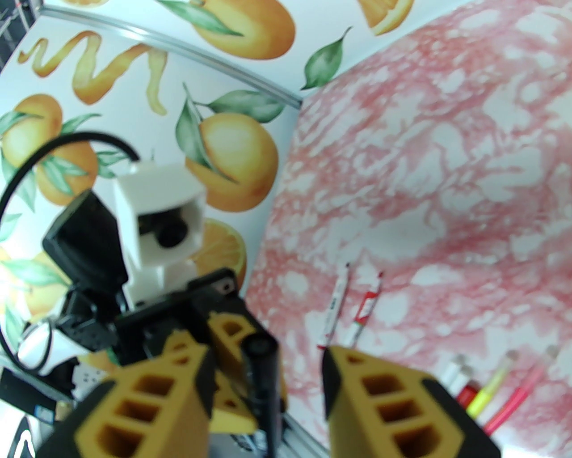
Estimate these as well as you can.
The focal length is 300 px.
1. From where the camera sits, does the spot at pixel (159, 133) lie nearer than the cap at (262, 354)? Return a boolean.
false
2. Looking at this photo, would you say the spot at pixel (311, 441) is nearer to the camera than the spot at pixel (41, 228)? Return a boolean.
true
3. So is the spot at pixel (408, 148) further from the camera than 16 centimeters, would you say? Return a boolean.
true
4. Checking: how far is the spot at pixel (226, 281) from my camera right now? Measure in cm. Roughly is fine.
roughly 19 centimeters
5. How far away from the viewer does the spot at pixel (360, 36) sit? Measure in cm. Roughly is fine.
roughly 53 centimeters
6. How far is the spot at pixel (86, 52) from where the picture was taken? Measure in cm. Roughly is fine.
roughly 62 centimeters
